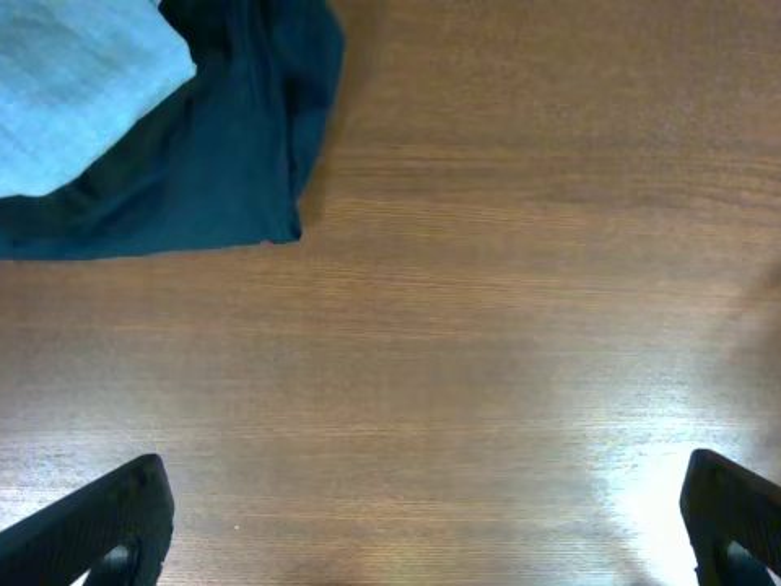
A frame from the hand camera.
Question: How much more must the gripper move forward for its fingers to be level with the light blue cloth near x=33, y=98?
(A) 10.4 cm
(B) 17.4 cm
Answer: B

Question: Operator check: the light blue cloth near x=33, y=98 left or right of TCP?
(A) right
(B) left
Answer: B

